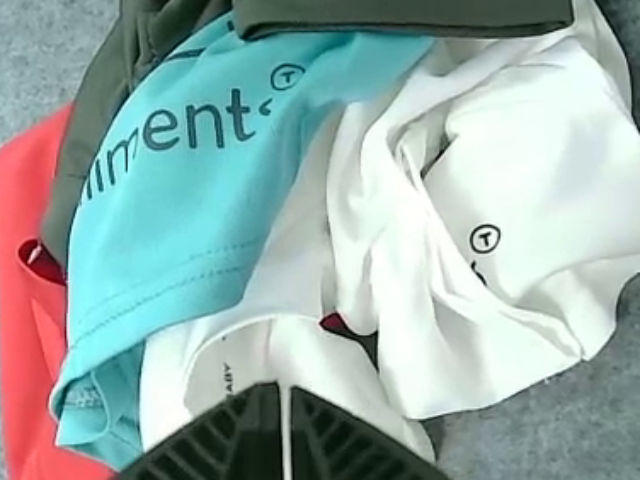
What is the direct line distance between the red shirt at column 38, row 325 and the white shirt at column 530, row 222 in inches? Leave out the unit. 7.7
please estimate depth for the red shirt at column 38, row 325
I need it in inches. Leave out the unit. 12.3
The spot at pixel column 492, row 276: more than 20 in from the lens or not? No.
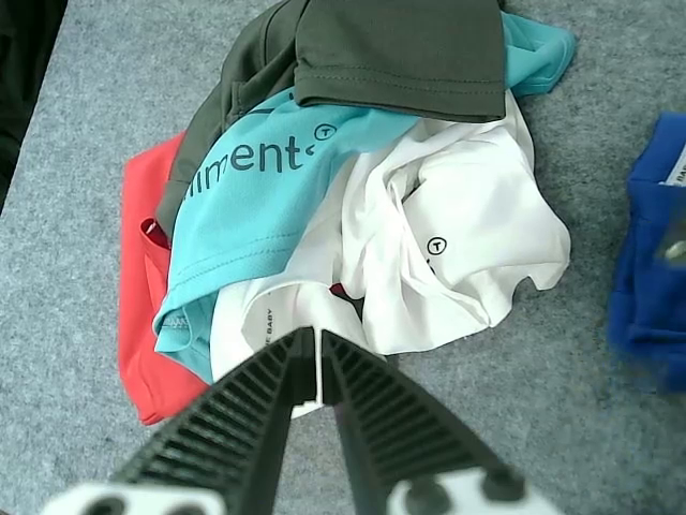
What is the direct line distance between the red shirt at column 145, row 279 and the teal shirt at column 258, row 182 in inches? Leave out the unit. 5.1
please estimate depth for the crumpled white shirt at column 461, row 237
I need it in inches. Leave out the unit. 10.3
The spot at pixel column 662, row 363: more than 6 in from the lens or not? Yes.
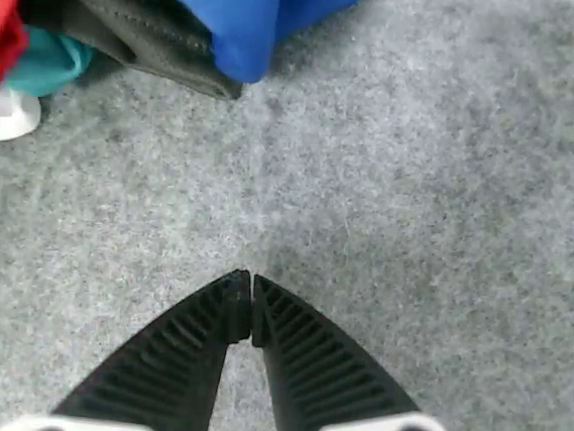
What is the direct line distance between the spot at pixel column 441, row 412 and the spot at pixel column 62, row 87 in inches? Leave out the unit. 6.1
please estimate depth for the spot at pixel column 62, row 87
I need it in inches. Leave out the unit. 5.9
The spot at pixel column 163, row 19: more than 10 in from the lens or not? No.
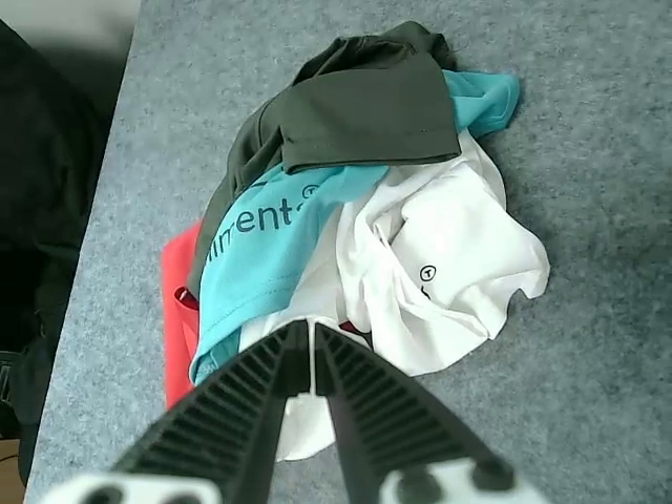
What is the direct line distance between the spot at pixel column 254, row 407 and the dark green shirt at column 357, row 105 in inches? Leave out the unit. 9.0
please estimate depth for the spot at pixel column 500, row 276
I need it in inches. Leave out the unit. 10.9
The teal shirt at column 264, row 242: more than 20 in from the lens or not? No.
